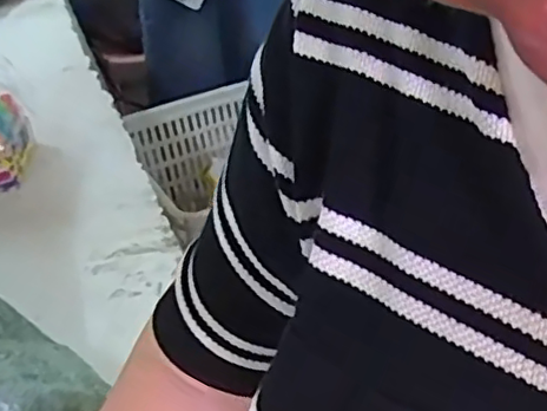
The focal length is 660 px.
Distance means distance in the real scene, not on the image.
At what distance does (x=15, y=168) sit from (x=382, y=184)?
74.9cm

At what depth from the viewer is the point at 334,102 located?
0.23 meters

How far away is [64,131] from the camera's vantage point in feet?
3.52

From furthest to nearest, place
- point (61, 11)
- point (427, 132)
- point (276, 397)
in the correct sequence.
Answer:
1. point (61, 11)
2. point (276, 397)
3. point (427, 132)

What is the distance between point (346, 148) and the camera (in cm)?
22.9

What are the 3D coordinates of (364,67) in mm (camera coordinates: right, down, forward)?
(32, -47, 225)

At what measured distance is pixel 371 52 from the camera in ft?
0.73

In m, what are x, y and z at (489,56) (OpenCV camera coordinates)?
(0.064, -0.044, 0.188)

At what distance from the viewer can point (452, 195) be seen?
200mm

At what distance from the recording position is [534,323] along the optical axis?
179 millimetres

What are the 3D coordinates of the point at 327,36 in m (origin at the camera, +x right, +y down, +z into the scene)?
(0.020, -0.061, 0.236)

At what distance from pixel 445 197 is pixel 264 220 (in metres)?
0.10

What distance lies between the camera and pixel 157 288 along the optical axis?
67.7 centimetres

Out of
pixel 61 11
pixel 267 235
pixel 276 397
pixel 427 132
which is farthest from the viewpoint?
pixel 61 11

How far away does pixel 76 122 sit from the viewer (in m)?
1.11

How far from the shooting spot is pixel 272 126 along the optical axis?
10.13 inches

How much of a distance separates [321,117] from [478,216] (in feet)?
0.23

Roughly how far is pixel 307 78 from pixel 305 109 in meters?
0.01

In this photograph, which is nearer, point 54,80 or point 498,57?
point 498,57

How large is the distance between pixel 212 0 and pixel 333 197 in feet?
4.56

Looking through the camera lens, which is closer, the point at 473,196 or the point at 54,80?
the point at 473,196

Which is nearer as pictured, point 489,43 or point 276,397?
point 489,43

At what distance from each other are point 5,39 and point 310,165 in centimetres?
125.3
